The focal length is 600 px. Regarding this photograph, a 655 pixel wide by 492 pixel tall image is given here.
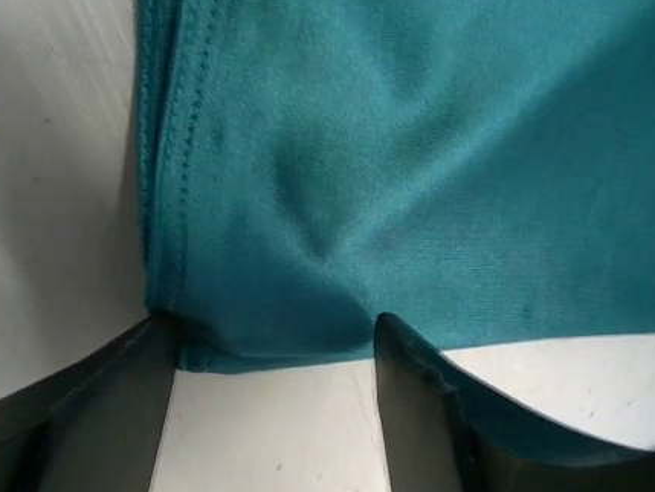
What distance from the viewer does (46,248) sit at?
0.13 metres

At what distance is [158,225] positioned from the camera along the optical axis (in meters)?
0.13

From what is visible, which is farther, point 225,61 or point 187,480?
point 187,480

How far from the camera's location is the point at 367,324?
0.17m

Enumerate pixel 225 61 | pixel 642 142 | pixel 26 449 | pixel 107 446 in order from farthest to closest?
1. pixel 642 142
2. pixel 225 61
3. pixel 107 446
4. pixel 26 449

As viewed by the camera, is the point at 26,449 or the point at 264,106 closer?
the point at 26,449

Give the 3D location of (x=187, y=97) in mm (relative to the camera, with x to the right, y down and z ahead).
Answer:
(-29, -31, 122)

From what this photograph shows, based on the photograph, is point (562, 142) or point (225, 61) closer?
point (225, 61)

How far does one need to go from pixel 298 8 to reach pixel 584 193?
0.331ft

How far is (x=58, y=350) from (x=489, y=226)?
11.7cm

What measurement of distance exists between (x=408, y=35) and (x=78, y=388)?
3.88 inches

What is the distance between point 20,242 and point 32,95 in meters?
0.03

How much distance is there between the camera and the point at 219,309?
149mm

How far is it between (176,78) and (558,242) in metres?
0.12

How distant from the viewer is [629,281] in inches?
7.86

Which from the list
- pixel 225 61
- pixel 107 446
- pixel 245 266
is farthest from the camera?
pixel 245 266

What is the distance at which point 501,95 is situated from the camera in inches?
5.86

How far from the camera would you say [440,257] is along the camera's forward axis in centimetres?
16.7

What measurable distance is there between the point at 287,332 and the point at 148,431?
1.94 inches

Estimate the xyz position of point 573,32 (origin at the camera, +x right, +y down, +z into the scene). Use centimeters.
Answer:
(5.9, -5.2, 14.8)

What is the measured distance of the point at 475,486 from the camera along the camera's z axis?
0.219ft

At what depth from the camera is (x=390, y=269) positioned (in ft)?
0.54

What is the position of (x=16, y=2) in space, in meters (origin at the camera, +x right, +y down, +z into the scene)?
(-0.056, -0.044, 0.106)
